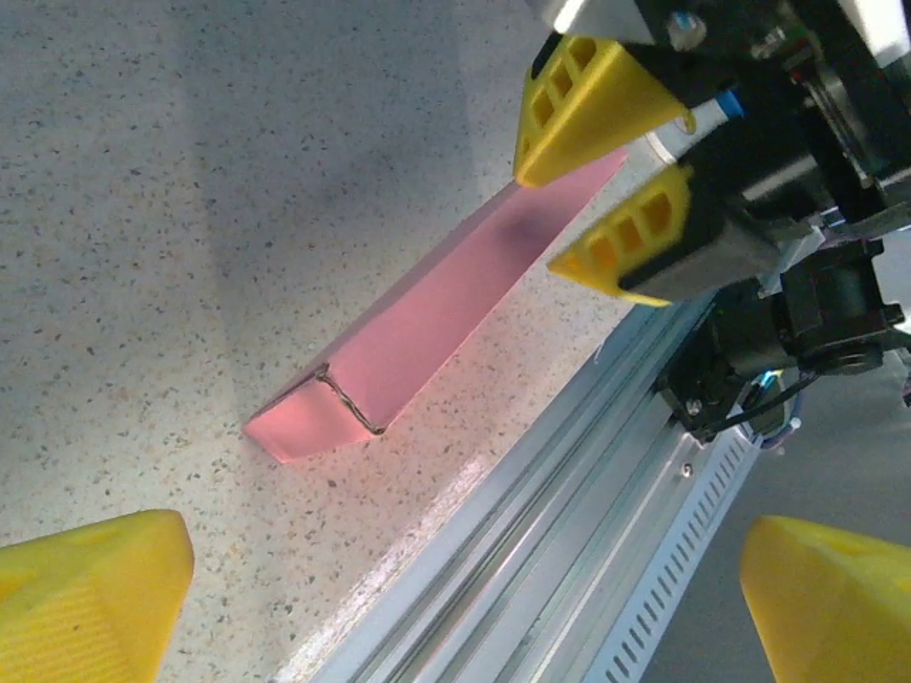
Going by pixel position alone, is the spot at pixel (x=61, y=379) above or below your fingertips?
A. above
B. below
A.
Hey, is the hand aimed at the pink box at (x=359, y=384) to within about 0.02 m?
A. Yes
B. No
B.
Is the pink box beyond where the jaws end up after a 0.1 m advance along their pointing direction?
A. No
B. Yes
A.
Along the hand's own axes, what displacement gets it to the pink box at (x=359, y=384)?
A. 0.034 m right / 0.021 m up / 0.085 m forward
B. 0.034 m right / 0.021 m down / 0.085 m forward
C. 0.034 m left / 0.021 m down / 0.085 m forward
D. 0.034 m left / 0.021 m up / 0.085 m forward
C.
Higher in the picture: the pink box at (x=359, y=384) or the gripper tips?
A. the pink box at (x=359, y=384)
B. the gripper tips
A.
